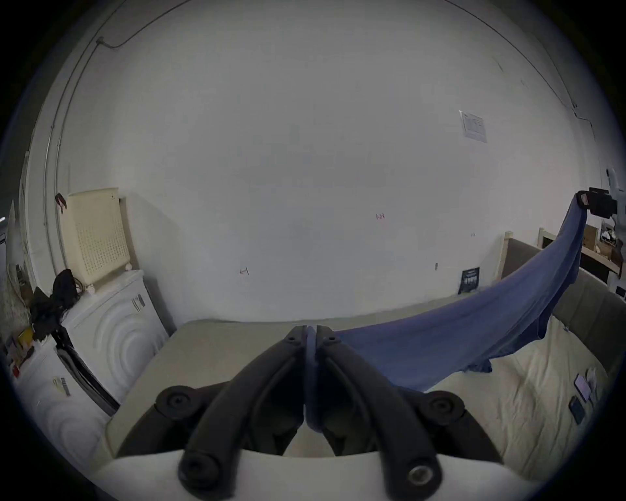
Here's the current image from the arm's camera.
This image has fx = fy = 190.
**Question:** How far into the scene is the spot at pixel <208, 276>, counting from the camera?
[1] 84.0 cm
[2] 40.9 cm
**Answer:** [1]

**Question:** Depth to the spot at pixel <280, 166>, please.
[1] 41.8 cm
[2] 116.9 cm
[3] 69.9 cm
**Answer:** [3]

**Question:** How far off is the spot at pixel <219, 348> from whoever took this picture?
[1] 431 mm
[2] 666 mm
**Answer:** [2]

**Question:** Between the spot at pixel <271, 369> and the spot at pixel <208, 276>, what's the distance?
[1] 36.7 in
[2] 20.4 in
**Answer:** [1]

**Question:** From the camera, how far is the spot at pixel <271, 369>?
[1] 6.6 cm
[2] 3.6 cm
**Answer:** [1]

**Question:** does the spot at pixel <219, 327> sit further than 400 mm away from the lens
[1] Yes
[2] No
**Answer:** [1]

